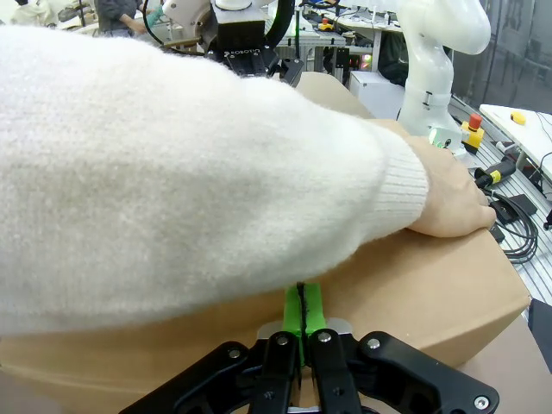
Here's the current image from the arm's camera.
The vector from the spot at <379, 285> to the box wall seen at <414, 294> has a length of 22 mm.
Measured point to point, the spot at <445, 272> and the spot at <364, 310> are 66 mm apart.
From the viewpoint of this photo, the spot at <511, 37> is 2049 mm away.
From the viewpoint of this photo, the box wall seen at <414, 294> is 169 mm away.
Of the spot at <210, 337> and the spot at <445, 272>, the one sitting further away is the spot at <445, 272>.
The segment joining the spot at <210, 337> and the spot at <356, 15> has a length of 2372 mm.
